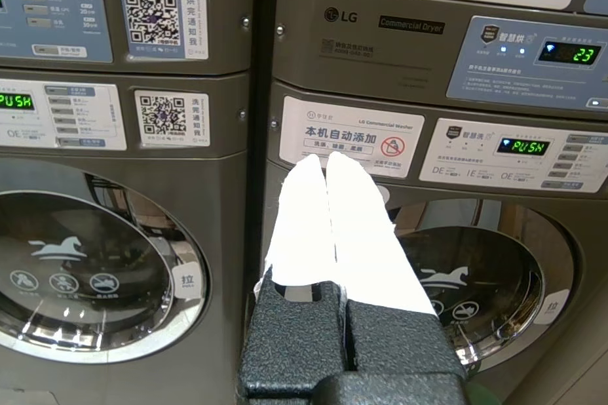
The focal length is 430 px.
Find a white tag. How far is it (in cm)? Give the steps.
Pixel: (373, 135)
Edges: (282, 128), (415, 148)
Span in pixels = √((415 − 282)² + (148 − 128)²) = 134 px
Real span ≈ 18.8 cm
Depth = focal length × real span ÷ span in pixels = 430 × 18.8 ÷ 134 = 60.3 cm
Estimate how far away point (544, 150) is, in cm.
59.2
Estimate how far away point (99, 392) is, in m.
1.033
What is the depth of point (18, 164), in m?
0.633
